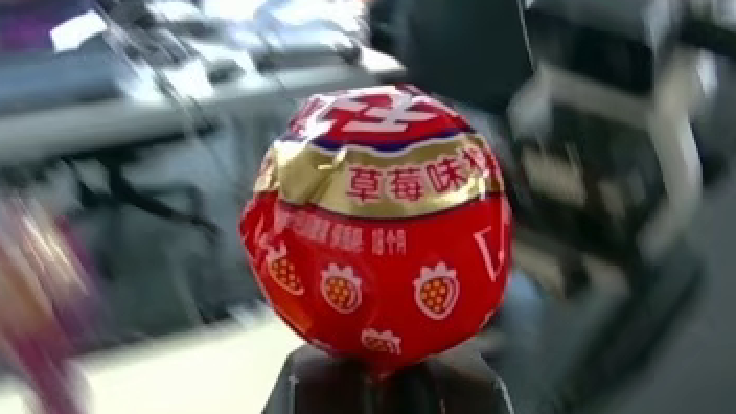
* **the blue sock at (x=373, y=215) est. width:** not in the image
